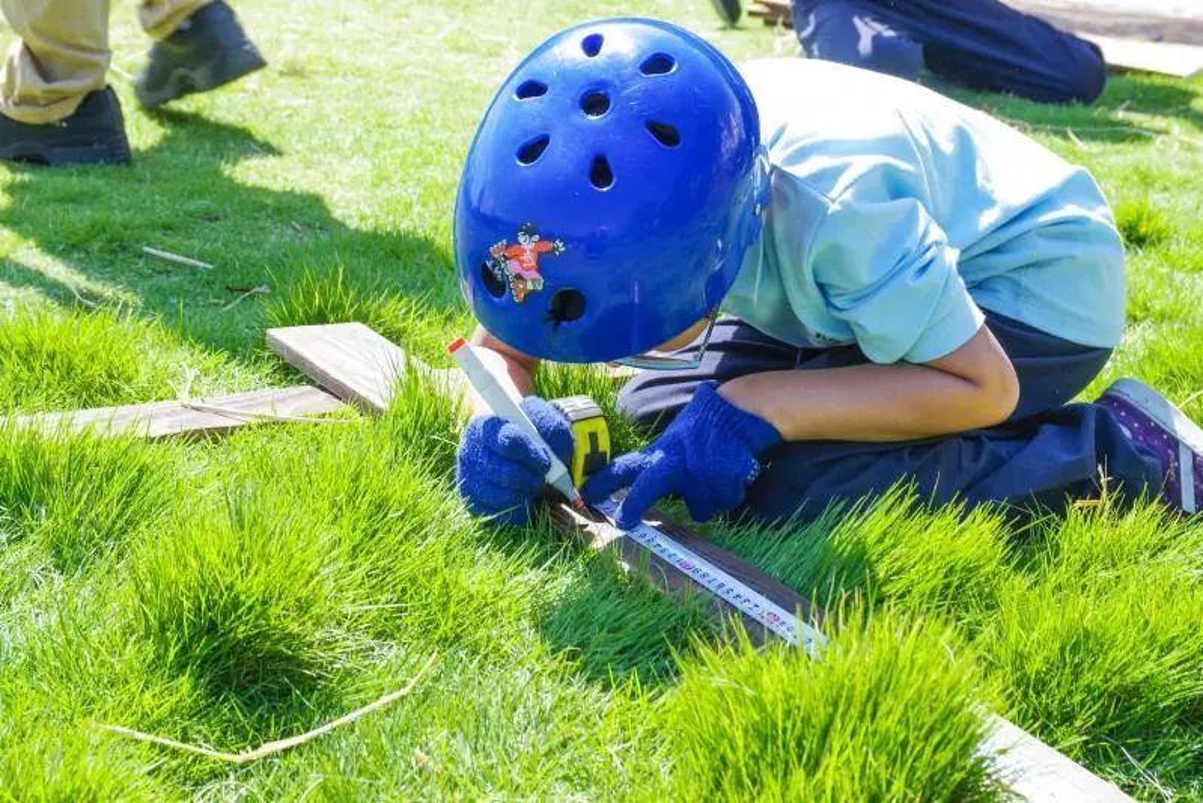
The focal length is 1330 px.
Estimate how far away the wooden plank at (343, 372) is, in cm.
315.0
